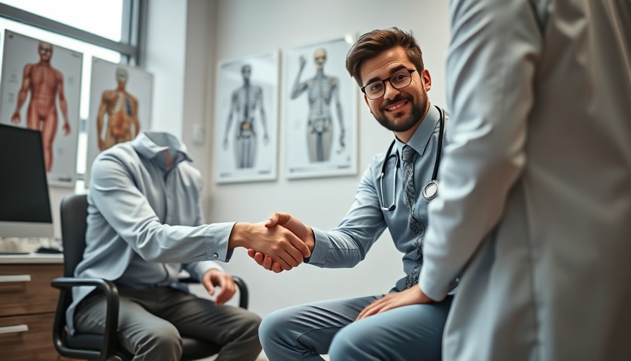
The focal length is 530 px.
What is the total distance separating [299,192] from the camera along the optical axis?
11.7 ft

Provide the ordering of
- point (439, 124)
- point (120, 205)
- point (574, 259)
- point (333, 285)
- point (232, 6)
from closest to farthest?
point (574, 259)
point (439, 124)
point (120, 205)
point (333, 285)
point (232, 6)

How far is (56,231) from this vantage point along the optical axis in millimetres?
3314

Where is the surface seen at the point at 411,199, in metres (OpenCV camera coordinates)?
(0.30, 0.06, 1.66)

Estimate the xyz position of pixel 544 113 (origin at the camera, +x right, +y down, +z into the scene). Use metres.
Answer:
(0.39, -0.11, 0.90)

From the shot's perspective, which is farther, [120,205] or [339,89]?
[339,89]

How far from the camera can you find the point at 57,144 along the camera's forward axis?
3385 millimetres

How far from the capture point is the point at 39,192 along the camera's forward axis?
261 centimetres

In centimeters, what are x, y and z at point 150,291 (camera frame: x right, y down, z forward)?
(-68, 46, 218)

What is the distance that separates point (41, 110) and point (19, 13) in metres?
0.65

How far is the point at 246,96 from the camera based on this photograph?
387 cm

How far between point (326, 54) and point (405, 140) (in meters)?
1.89

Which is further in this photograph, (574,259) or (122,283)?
(122,283)

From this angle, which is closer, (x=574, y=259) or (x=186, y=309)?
(x=574, y=259)

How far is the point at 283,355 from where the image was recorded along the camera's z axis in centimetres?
162

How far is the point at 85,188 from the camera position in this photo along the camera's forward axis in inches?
140

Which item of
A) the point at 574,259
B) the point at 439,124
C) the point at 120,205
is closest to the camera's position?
the point at 574,259

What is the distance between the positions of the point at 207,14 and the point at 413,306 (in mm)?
3336

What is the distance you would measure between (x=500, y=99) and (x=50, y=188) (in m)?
3.13

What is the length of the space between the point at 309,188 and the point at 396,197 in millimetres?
1837

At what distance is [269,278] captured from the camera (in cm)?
364

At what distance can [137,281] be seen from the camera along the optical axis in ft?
7.14

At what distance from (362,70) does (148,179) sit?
1084 mm
